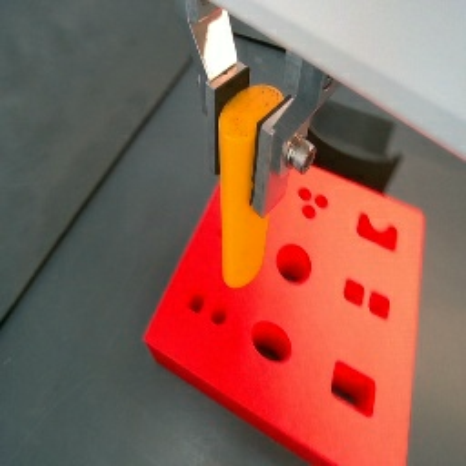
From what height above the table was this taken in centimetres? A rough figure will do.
31 cm
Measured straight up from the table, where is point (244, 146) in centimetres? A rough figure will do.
22 cm
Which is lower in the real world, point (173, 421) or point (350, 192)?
point (173, 421)
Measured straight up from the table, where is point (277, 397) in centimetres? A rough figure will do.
5 cm
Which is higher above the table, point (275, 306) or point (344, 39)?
point (344, 39)
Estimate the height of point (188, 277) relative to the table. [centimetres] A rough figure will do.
5 cm
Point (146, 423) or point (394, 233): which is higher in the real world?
point (394, 233)
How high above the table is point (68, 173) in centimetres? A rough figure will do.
3 cm
